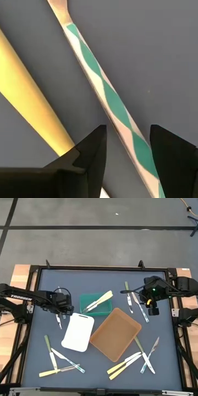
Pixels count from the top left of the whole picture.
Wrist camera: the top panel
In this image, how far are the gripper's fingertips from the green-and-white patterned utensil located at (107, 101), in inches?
roughly 0.9 in

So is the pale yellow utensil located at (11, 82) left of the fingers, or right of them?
The pale yellow utensil located at (11, 82)? left.

